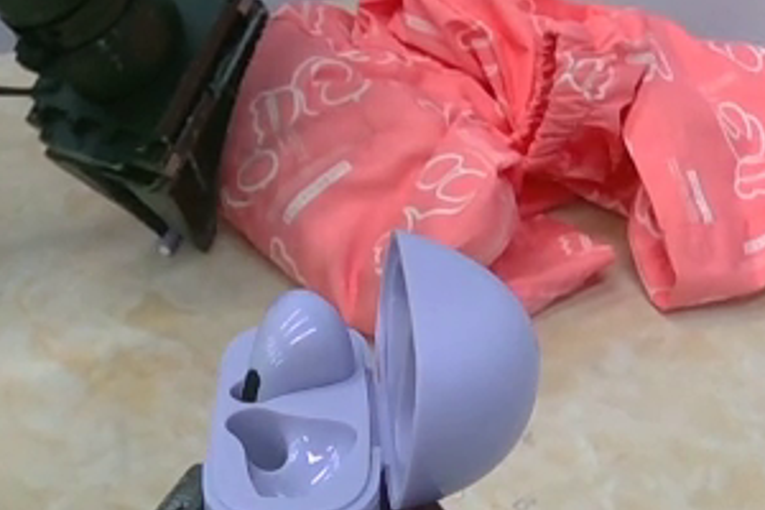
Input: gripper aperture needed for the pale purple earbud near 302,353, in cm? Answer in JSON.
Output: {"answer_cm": 1.3}
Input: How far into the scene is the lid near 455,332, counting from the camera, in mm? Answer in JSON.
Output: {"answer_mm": 110}
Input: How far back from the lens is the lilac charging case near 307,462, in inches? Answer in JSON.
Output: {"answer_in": 4.6}
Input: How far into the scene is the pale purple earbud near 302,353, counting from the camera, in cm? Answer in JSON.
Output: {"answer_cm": 12.7}
